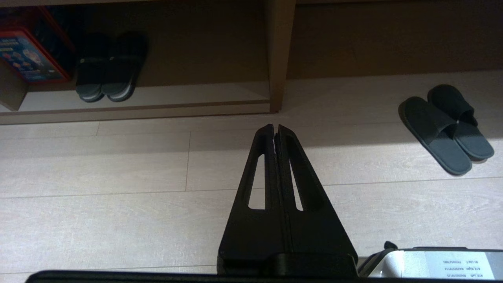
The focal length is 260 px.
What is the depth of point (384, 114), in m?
0.837
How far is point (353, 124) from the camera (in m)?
0.823
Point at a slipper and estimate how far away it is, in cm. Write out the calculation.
Pixel: (428, 123)
Edges: (408, 99), (470, 168)
Size in pixels = √((470 - 408)² + (168 - 99)²) = 93 px
True size ≈ 26.9 cm
Depth = focal length × true size / size in pixels = 260 × 26.9 / 93 = 75.2 cm
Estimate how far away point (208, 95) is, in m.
0.795
